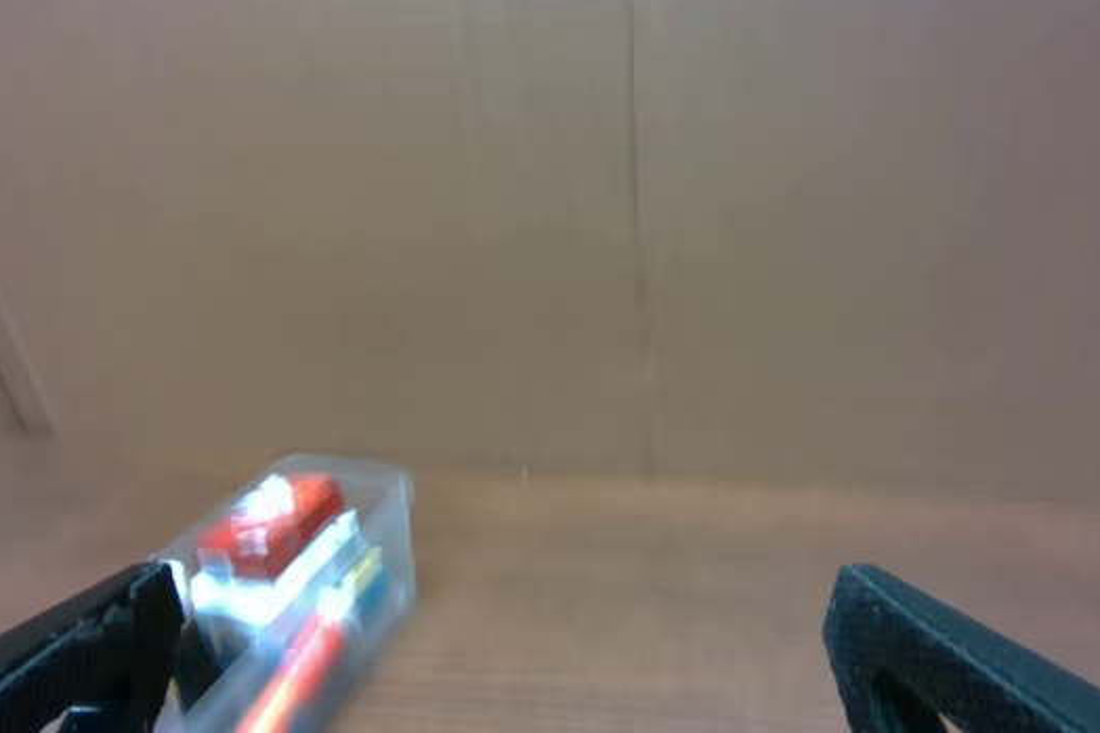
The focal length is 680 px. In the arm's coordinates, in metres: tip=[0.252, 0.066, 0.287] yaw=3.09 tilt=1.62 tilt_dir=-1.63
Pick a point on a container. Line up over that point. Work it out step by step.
Container: pixel (381, 528)
Where the gripper would land: below the picture
Gap right in the picture ≈ -0.118 m
Gap up in the picture ≈ 0.353 m
Picture right, in the arm's axes = (cos(yaw), sin(yaw)) = (cos(3.09), sin(3.09)) = (-0.999, 0.052)
Picture up, in the arm's axes = (-sin(yaw), cos(yaw)) = (-0.052, -0.999)
Move = gap right * picture right + gap up * picture up = -0.118 * (-0.999, 0.052) + 0.353 * (-0.052, -0.999) = (0.100, -0.359) m
Target = tip + move = (0.252, 0.066) + (0.100, -0.359) = (0.352, -0.293) m
Length of the move = sqrt(0.100^2 + (-0.359)^2) = 0.373 m
Lined up to begin with (within 0.02 m)? 0.373 >= 0.02, so no
